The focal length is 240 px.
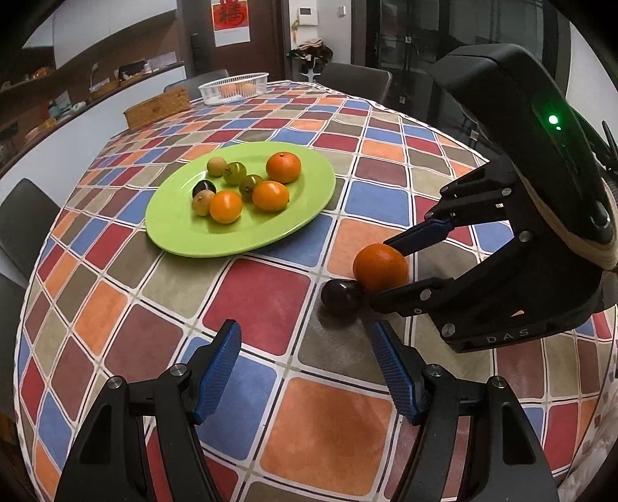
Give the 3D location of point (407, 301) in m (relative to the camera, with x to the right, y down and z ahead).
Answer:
(0.059, 0.023, 0.128)

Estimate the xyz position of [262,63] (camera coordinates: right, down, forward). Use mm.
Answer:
(-424, -1942, 1687)

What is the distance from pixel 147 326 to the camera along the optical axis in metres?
0.159

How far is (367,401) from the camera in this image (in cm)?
12.6

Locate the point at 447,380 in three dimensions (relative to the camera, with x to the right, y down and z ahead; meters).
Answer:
(0.051, 0.043, 0.067)

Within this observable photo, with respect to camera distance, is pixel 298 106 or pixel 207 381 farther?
pixel 298 106

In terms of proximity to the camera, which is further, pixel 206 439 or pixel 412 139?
pixel 412 139

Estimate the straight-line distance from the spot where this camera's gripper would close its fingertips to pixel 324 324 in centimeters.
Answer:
3.4

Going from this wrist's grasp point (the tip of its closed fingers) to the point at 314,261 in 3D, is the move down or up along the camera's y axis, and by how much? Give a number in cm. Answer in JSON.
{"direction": "up", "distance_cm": 3.5}

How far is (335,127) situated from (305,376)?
0.428 metres

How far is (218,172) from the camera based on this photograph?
274 mm

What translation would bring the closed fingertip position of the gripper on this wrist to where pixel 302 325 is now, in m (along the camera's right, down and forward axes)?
(-0.002, 0.009, 0.030)

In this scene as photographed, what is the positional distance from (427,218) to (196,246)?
0.185m

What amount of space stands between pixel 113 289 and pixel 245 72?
7.958ft

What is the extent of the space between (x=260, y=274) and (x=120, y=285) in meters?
0.150

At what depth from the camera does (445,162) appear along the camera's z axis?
1.058 ft

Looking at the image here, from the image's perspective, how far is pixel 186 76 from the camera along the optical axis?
47.66 inches

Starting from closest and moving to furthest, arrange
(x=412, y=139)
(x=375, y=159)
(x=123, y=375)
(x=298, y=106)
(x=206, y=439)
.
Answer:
(x=206, y=439), (x=123, y=375), (x=375, y=159), (x=412, y=139), (x=298, y=106)

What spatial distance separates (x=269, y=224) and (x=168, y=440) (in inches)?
7.22

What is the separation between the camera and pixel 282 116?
0.466 metres

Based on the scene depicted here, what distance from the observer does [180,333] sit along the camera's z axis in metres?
0.156

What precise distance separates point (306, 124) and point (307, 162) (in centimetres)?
20.4

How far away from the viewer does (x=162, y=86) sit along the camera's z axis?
1.151 m

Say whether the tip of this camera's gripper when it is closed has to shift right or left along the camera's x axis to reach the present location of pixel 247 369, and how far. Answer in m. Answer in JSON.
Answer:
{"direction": "left", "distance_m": 0.039}

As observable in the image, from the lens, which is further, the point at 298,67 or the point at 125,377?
the point at 298,67

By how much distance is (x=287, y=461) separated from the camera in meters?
0.103

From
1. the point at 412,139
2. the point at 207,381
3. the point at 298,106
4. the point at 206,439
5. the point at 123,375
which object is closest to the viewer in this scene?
the point at 207,381
